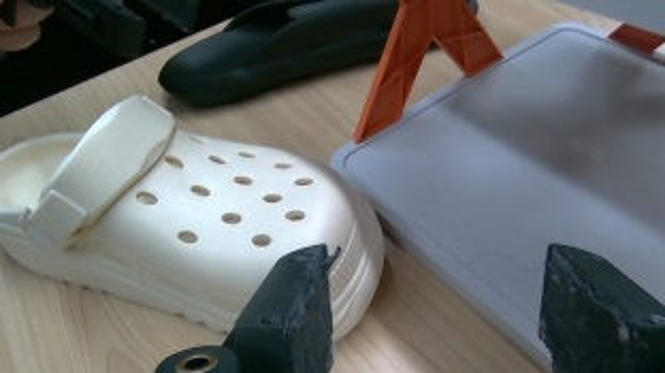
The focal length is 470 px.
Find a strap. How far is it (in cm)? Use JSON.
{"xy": [120, 148], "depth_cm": 20.7}
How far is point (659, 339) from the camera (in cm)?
6.9
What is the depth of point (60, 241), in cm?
22.6
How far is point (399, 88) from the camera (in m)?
0.320
